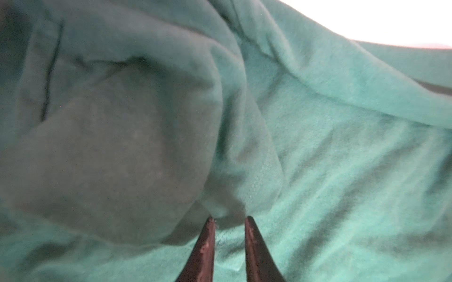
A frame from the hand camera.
How much does the wrist need to advance for the fingertips to be even with the green cloth at 328,162? Answer in millimeters. Number only. 30
To center the gripper on the green cloth at 328,162, go left or right? right
I'd like to know the vertical offset, gripper frame, from my fingers' line to the green cloth at 328,162. Answer in millimeters. Number only. Use signs: + is up. 24
